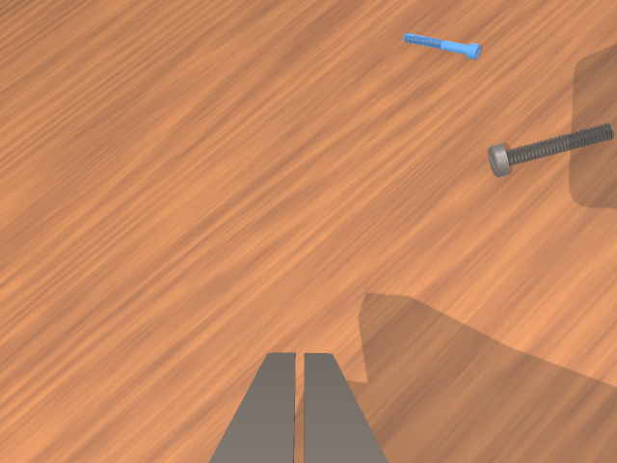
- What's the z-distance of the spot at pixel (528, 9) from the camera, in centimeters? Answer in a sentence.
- It's 25.1 centimeters away.
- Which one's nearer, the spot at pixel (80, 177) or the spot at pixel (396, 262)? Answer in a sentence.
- That's the spot at pixel (396, 262).
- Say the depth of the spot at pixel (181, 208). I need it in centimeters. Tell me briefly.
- 23.8 centimeters from the camera.
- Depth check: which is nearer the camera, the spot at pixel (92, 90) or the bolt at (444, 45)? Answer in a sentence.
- It looks like the bolt at (444, 45) is nearer.
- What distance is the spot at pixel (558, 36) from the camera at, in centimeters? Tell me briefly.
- 23.8 centimeters or so.
